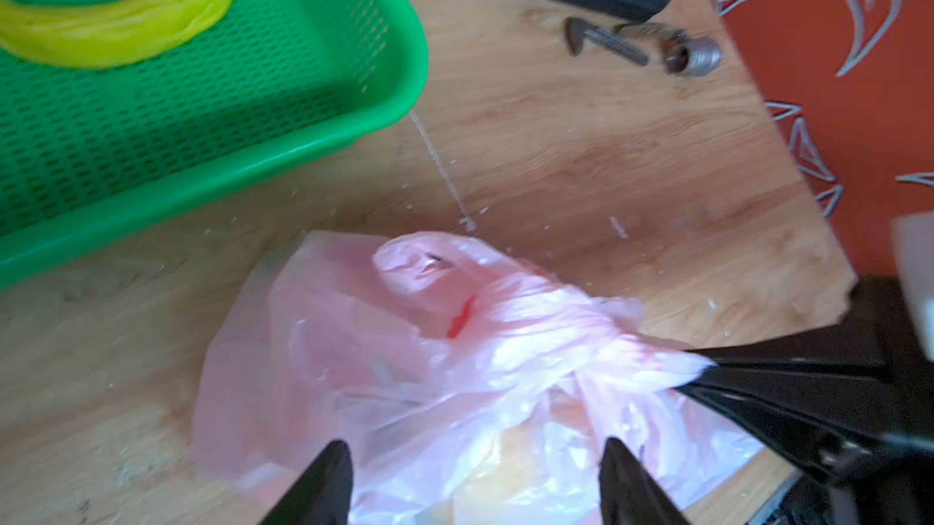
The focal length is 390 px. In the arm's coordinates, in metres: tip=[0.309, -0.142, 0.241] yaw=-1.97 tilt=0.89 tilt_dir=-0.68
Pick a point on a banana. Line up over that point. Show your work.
Banana: pixel (108, 35)
Going straight down, the gripper lands at: (419, 441)
Gap right in the image ≈ -0.199 m
Gap up in the image ≈ 0.230 m
Image right, in the arm's axes = (cos(yaw), sin(yaw)) = (cos(-1.97), sin(-1.97)) = (-0.389, -0.921)
Image up, in the arm's axes = (-sin(yaw), cos(yaw)) = (0.921, -0.389)
Move = gap right × image right + gap up × image up = -0.199 × (-0.389, -0.921) + 0.230 × (0.921, -0.389) = (0.289, 0.094) m
Target = tip + move = (0.309, -0.142) + (0.289, 0.094) = (0.598, -0.048) m
Length of the move = √(0.289² + 0.094²) = 0.304 m
Lined up before moving (within 0.02 m)? 0.304 ≥ 0.02, so no
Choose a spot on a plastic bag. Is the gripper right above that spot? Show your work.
Plastic bag: pixel (474, 424)
Going straight down, the gripper lands at: (419, 441)
Gap right in the image ≈ 0.020 m
Gap up in the image ≈ 0.005 m
Image right, in the arm's axes = (cos(yaw), sin(yaw)) = (cos(-1.97), sin(-1.97)) = (-0.389, -0.921)
Image up, in the arm's axes = (-sin(yaw), cos(yaw)) = (0.921, -0.389)
Move = gap right × image right + gap up × image up = 0.020 × (-0.389, -0.921) + 0.005 × (0.921, -0.389) = (-0.003, -0.020) m
Target = tip + move = (0.309, -0.142) + (-0.003, -0.020) = (0.306, -0.162) m
Length of the move = √((-0.003)² + (-0.020)²) = 0.02022 m
Lined up (within 0.02 m)? 0.02022 ≥ 0.02, so no
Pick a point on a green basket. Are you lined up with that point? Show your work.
Green basket: pixel (49, 159)
Going straight down, the gripper lands at: (419, 441)
Gap right in the image ≈ -0.223 m
Gap up in the image ≈ 0.155 m
Image right, in the arm's axes = (cos(yaw), sin(yaw)) = (cos(-1.97), sin(-1.97)) = (-0.389, -0.921)
Image up, in the arm's axes = (-sin(yaw), cos(yaw)) = (0.921, -0.389)
Move = gap right × image right + gap up × image up = -0.223 × (-0.389, -0.921) + 0.155 × (0.921, -0.389) = (0.230, 0.145) m
Target = tip + move = (0.309, -0.142) + (0.230, 0.145) = (0.539, 0.003) m
Length of the move = √(0.230² + 0.145²) = 0.272 m
Lined up (within 0.02 m)? 0.272 ≥ 0.02, so no
